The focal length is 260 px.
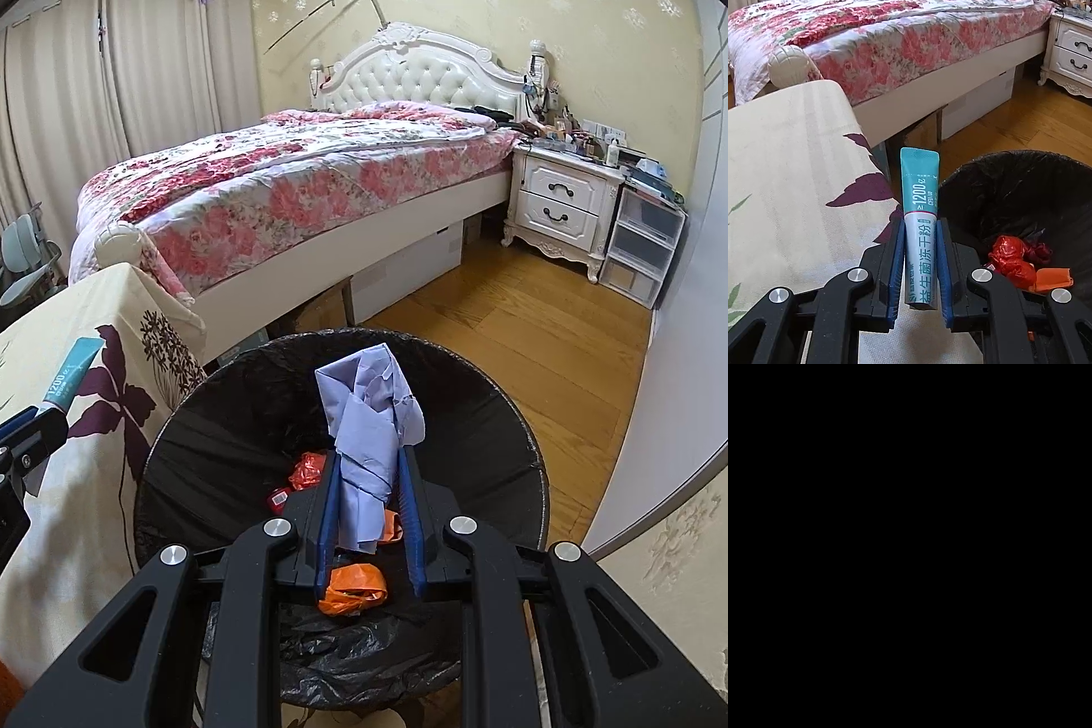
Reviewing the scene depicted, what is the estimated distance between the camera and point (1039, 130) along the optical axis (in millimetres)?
1248

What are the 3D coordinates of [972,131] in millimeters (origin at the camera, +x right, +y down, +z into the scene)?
(315, -255, 1260)

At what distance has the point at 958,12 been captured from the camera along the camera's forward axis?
78.4 centimetres

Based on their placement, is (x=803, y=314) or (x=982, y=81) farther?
(x=982, y=81)

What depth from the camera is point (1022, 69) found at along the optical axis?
1579mm

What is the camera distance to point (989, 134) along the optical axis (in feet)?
4.058

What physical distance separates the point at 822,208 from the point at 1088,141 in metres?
1.461

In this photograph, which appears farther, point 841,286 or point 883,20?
point 883,20

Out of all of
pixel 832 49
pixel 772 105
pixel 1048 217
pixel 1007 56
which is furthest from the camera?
pixel 1007 56

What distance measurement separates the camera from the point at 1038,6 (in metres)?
1.133

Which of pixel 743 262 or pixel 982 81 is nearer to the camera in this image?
pixel 743 262

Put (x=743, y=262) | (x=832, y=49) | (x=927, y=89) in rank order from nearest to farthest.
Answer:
(x=743, y=262) → (x=832, y=49) → (x=927, y=89)

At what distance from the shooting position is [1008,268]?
0.266 meters

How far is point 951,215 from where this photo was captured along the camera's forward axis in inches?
11.26

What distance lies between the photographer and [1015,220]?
337 mm

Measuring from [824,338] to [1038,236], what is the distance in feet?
1.091

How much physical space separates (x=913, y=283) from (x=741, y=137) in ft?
0.813

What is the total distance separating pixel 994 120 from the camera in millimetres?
1320

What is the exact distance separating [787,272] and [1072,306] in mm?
147

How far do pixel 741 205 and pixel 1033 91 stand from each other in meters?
1.780

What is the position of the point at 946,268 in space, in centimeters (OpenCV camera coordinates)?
(1.2, 3.0, 8.6)

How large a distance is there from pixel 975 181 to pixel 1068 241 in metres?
0.152

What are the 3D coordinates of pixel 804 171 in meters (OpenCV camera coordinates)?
(-0.086, -0.008, 0.198)
